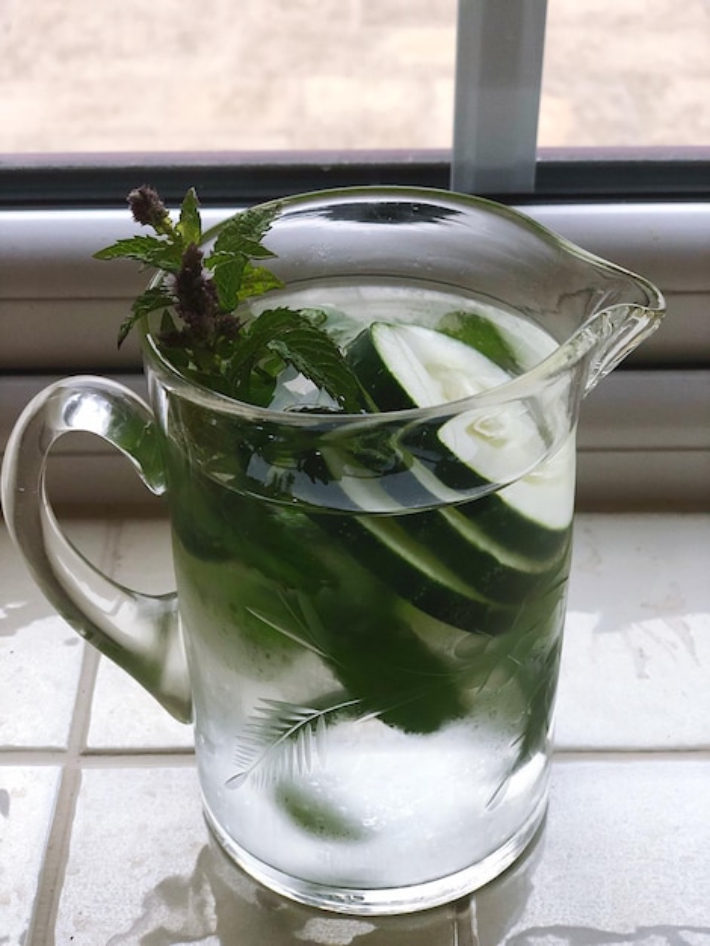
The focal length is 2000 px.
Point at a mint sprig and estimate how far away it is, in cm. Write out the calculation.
Location: (216, 307)
Edge pixels: (129, 201), (361, 410)
Span in pixels = sqrt((361 - 129)**2 + (410 - 201)**2) = 312 px
Physical span ~ 8.1 cm
Distance = focal length * physical span / span in pixels = 2000 * 8.1 / 312 = 51.9 cm
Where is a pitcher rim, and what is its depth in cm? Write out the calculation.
Location: (450, 407)
Edge pixels: (151, 366), (650, 284)
Span in pixels = sqrt((650 - 151)**2 + (366 - 284)**2) = 506 px
Physical span ~ 13.0 cm
Distance = focal length * physical span / span in pixels = 2000 * 13.0 / 506 = 51.4 cm
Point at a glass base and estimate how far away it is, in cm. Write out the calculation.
Location: (382, 893)
Edge pixels: (246, 872), (524, 848)
Span in pixels = sqrt((524 - 246)**2 + (872 - 848)**2) = 279 px
Physical span ~ 8.1 cm
Distance = focal length * physical span / span in pixels = 2000 * 8.1 / 279 = 58.1 cm
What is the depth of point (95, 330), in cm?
72.1
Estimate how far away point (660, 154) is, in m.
0.736
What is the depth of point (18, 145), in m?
0.734
